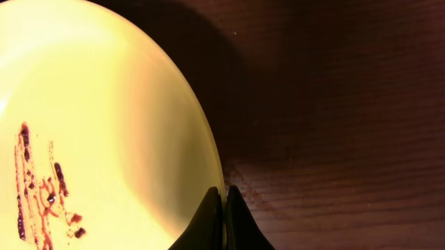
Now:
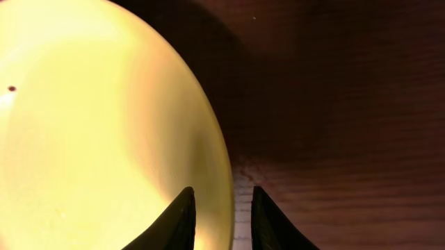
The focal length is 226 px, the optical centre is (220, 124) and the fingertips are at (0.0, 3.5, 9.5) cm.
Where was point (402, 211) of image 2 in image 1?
[381, 216]
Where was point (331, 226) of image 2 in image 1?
[314, 232]
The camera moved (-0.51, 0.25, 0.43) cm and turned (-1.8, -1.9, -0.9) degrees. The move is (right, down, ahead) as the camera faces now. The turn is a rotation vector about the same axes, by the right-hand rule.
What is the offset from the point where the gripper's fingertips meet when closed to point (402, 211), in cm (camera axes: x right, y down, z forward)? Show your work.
Match in image 1: (381, 216)
Lens distortion: small, but there's too little parallax to triangulate reliably
Depth ≈ 13.4 cm
Right of the camera ≈ 11.0 cm
Down from the camera ≈ 5.3 cm
From the fingertips = (right, down, depth) − fingertips = (11.0, 5.3, 13.4) − (0.0, 3.5, 9.5) = (11.0, 1.8, 3.9) cm
If I closed now, would that point be between the fingertips? no
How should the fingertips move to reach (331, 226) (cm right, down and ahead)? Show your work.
Match in image 1: (314, 232)
Lens distortion: small
Without the rotation = (314, 232) rotated by (1.8, 1.9, 0.9) degrees = (320, 226)
Disparity in x = 320 − 331 = -11 px
Pixels from centre = 320 − 220 = 100 px
Depth = (focal length × move right − pixels from centre × move ahead) / disparity = (226 × (-0.51) − 100 × 0.43) / (-11) = (-115.26 − 43) / (-11) = -158.26 / (-11) = 14.4 cm
Right of the camera = (x − centre x) × depth / focal length = (331 − 220) × 14.4 / 226 = 7.1 cm
Down from the camera = (y − centre y) × depth / focal length = (226 − 124) × 14.4 / 226 = 6.5 cm
From the fingertips = (right, down, depth) − fingertips = (7.1, 6.5, 14.4) − (0.0, 3.5, 9.5) = (7.1, 3.0, 4.9) cm
If I closed now, would that point be between the fingertips? no
